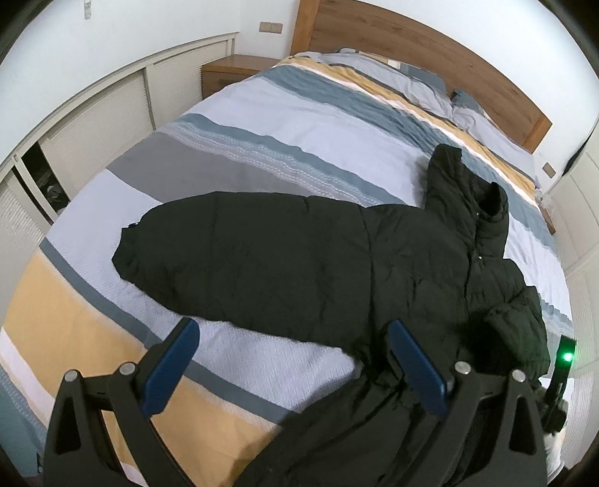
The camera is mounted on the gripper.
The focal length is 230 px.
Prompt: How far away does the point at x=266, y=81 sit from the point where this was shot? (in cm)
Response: 66.1 centimeters.

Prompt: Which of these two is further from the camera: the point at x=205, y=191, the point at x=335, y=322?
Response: The point at x=205, y=191.

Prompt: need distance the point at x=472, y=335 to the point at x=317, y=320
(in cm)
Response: 27.6 centimeters.

